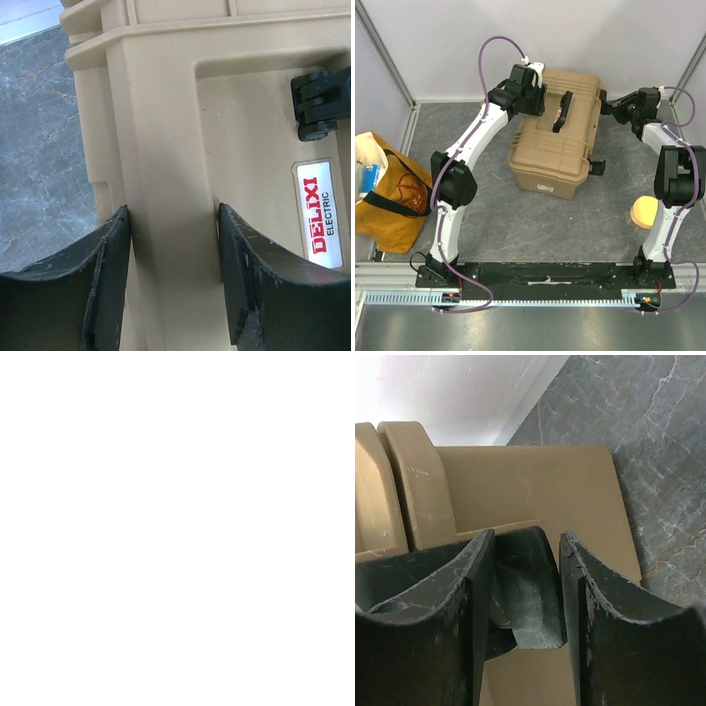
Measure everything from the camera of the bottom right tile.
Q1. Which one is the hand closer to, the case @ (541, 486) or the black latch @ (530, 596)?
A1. The black latch.

